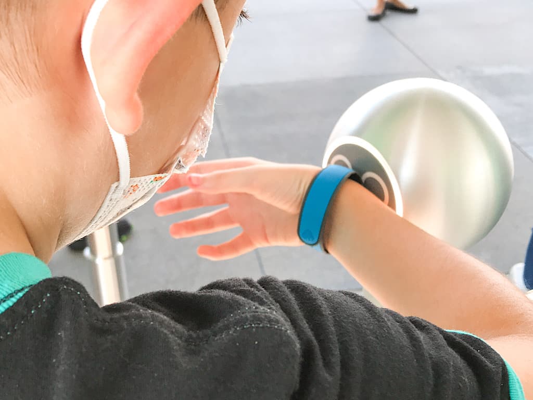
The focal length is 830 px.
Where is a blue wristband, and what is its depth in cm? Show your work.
Position in the image: (320, 203)
Opposite edges: (304, 242), (337, 165)
Span in pixels = sqrt((337 - 304)^2 + (242 - 165)^2) = 84 px
Actual span ≈ 5.2 cm
Depth = focal length * actual span / span in pixels = 830 * 5.2 / 84 = 51.4 cm
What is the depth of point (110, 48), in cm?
32.6
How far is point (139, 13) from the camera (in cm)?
32.2
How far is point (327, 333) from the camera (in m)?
0.35
